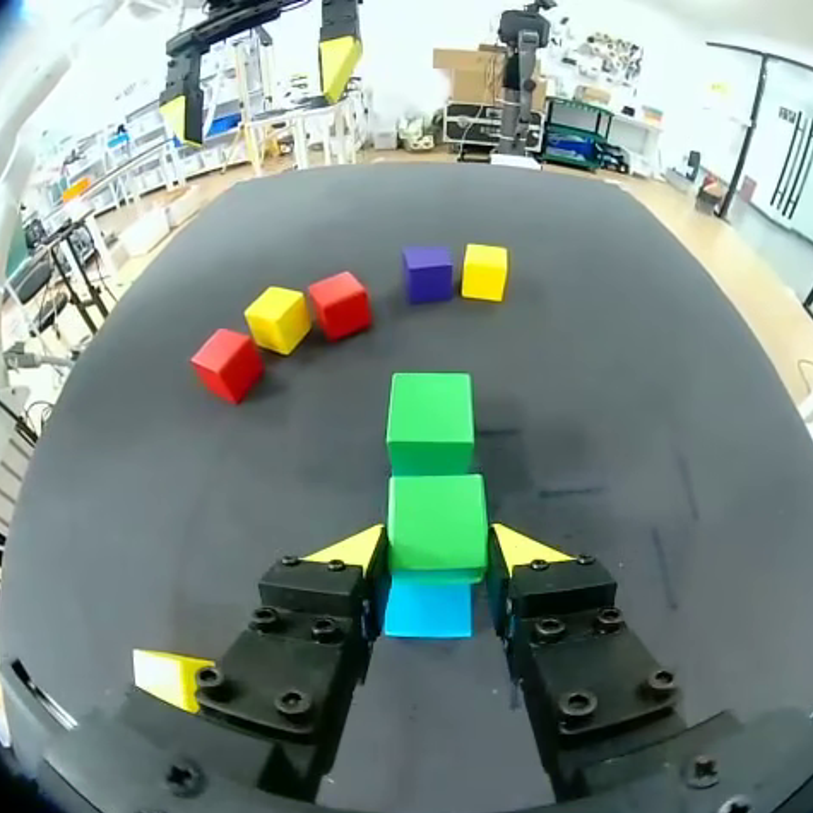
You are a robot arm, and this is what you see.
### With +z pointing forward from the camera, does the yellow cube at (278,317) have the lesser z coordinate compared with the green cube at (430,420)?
No.

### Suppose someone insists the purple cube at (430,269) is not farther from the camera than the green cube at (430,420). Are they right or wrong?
Wrong.

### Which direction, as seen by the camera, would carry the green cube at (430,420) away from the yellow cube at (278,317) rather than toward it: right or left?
Right.

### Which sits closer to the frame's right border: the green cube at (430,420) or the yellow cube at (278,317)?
The green cube.

